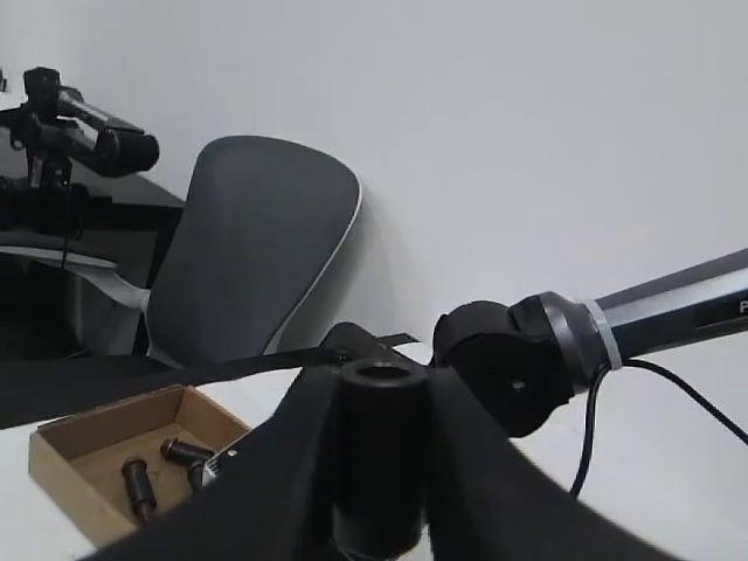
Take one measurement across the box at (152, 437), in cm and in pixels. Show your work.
Actual size ≈ 15.2 cm
Edges: (52, 500), (212, 401)
Size in pixels = √((212 − 52)² + (500 − 401)²) = 188 px
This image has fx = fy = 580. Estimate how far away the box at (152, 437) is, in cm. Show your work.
Distance from the camera = focal length × actual size / size in pixels = 580 × 15.2 / 188 = 46.9 cm
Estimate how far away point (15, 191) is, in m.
1.14
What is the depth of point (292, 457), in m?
0.08
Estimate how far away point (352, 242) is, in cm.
107.1
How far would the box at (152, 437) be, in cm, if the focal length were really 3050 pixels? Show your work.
Distance from the camera = focal length × actual size / size in pixels = 3050 × 15.2 / 188 = 246.6 cm
